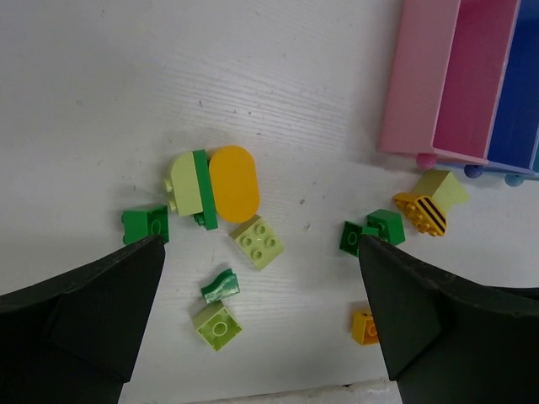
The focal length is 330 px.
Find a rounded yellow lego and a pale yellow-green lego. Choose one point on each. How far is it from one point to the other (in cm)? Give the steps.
Rounded yellow lego: pixel (232, 168), depth ≈ 26.3 cm
Pale yellow-green lego: pixel (182, 183), depth ≈ 25.0 cm
Gap across the image ≈ 3.9 cm
Depth gap = 26.3 − 25.0 = 1.3 cm
Total distance = √(gap across the image² + depth gap²) = √(3.9² + 1.3²) = 4.1 cm
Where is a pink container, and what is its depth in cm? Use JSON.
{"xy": [461, 39], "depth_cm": 34.8}
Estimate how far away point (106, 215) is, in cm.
26.1
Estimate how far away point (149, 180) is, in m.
0.270
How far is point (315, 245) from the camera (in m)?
0.341
